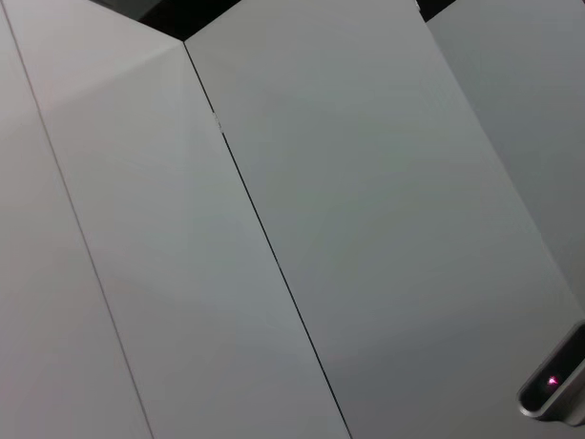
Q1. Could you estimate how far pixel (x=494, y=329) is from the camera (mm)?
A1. 775 mm

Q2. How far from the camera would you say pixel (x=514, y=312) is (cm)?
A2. 76.8 cm

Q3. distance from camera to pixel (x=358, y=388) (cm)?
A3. 82.5 cm

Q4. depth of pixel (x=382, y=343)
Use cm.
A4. 82.1 cm

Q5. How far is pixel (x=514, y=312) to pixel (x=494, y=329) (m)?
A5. 0.034 m

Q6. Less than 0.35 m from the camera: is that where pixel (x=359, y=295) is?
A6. no

